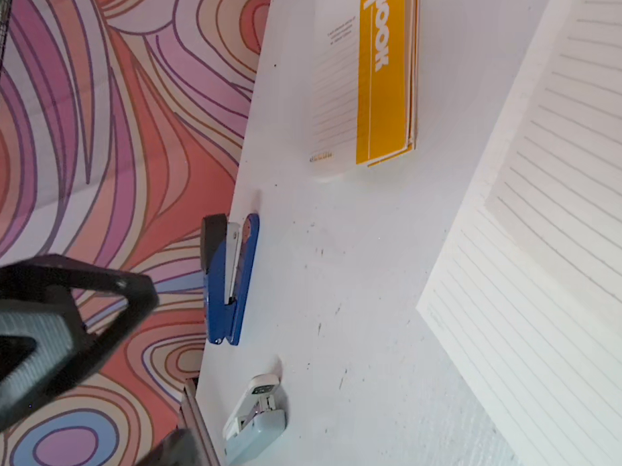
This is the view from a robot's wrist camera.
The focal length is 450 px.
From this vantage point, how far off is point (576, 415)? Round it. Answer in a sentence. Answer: From the lens, point (576, 415) is about 0.18 m away.
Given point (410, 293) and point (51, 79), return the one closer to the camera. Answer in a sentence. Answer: Between point (410, 293) and point (51, 79), the one that comes first in depth is point (410, 293).
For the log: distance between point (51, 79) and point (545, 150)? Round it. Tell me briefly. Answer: Straight-line distance, point (51, 79) to point (545, 150): 0.63 m.
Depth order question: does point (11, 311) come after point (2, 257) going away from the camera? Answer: No
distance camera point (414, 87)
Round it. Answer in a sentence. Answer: From where the picture was taken, point (414, 87) is about 0.32 m away.
